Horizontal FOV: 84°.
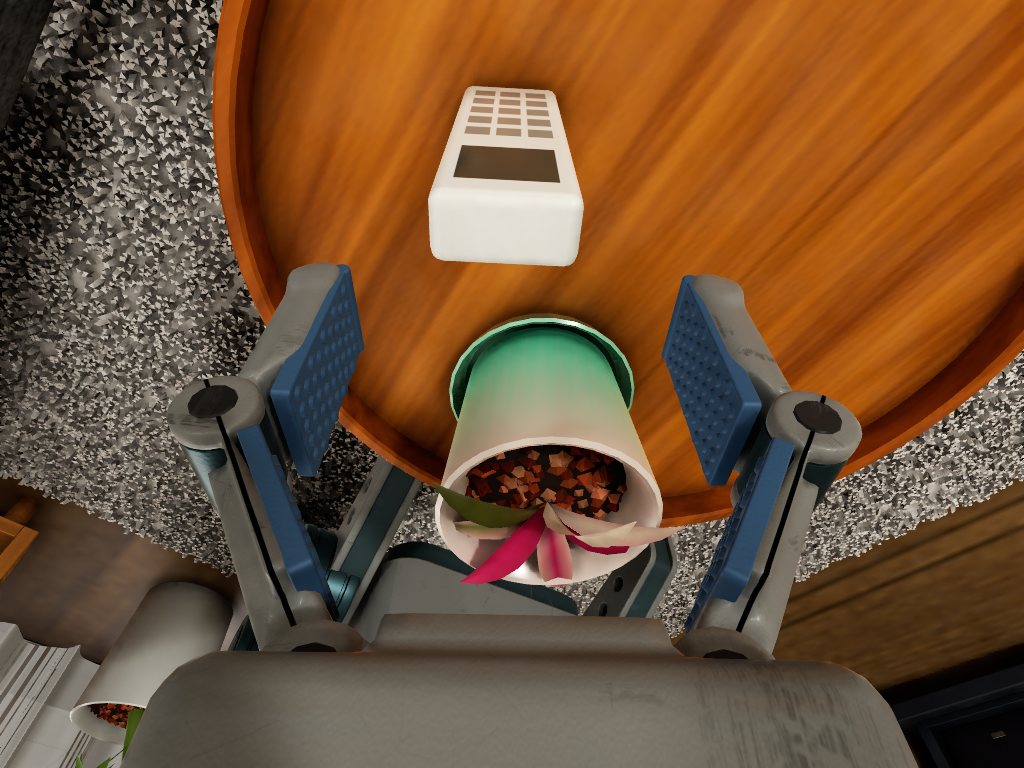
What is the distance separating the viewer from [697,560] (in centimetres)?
99.9

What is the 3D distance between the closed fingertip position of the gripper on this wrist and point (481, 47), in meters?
0.193

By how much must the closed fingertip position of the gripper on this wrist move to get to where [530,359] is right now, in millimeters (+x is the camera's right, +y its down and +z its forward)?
(9, 0, 181)

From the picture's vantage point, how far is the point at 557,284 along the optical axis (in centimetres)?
33.9

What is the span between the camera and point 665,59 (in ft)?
0.875

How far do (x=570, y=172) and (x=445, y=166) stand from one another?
1.50 inches

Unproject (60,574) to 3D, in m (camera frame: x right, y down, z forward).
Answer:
(-0.840, 0.354, 1.058)

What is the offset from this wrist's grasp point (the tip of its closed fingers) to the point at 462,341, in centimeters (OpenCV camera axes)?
(-3.2, -1.4, 22.8)

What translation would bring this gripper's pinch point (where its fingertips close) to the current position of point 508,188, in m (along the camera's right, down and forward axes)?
(-0.002, -0.041, 0.023)

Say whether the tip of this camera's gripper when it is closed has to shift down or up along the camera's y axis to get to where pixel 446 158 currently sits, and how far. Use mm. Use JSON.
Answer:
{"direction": "up", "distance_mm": 58}

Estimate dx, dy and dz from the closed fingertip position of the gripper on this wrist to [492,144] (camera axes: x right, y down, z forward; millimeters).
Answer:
(-7, -68, 57)

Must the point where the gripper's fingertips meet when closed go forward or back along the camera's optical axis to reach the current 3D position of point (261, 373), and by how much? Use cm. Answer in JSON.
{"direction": "back", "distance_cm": 3.3}

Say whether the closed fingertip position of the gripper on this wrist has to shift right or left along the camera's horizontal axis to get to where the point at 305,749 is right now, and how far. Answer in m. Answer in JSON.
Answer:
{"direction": "left", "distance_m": 0.018}

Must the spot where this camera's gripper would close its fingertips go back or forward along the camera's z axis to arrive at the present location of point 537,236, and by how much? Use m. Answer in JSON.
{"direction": "forward", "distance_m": 0.027}

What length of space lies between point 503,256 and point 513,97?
0.127 metres

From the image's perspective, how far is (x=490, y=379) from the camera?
31.7 centimetres

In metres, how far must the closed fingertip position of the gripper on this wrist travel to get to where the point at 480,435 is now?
0.146

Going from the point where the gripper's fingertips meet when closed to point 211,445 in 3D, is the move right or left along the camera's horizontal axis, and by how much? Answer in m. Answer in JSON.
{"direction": "left", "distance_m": 0.050}

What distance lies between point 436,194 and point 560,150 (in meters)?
0.057

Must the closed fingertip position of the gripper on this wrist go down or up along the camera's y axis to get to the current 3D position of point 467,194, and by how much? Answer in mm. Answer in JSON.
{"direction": "up", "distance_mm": 39}
